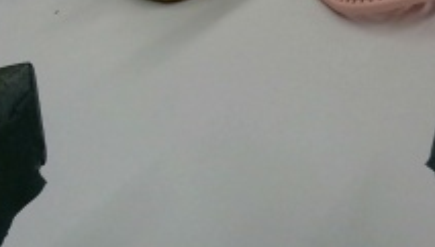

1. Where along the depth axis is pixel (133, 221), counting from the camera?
approximately 167mm
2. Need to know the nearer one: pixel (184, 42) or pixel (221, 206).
pixel (221, 206)
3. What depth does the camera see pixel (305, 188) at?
approximately 171mm
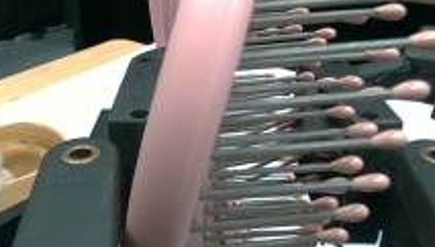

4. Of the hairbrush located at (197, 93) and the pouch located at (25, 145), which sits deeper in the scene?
the pouch
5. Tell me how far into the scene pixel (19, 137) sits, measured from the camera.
approximately 284mm
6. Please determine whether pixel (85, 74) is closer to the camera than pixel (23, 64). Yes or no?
yes
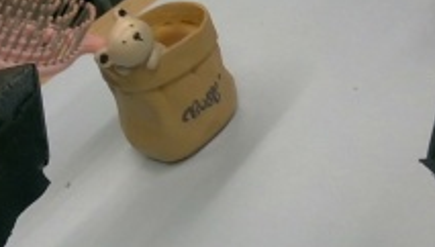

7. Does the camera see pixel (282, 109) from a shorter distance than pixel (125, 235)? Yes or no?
no
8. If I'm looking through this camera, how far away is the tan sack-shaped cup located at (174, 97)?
approximately 266mm
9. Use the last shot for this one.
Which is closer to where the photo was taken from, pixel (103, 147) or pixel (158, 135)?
pixel (158, 135)
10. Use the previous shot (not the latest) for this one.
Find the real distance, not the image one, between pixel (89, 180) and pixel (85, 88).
approximately 464mm
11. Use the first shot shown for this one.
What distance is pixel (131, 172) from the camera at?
approximately 185mm
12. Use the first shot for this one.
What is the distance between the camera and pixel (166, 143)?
approximately 196mm
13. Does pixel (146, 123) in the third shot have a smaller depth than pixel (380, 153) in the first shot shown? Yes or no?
no
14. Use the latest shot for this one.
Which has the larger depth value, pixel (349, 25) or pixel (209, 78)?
pixel (349, 25)
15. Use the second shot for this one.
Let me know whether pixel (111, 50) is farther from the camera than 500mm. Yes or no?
yes
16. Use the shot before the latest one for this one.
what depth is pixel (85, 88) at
approximately 511mm
